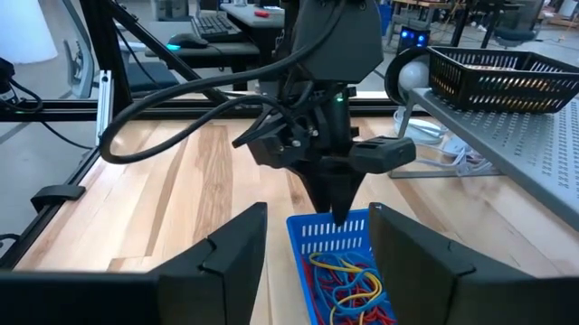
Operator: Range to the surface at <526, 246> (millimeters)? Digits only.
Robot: 384
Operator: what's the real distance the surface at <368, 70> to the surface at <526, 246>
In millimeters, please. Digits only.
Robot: 354
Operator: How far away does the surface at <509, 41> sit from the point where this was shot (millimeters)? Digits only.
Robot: 4034
